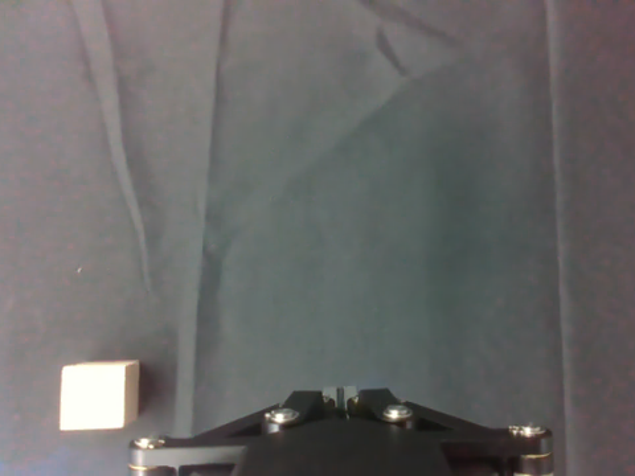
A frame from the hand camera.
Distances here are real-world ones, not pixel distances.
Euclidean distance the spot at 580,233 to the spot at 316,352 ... 16.9 cm.
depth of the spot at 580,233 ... 34.5 cm.
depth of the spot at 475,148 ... 35.0 cm.
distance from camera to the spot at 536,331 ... 33.7 cm.
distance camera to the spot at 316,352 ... 33.3 cm.
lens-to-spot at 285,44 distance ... 35.4 cm.
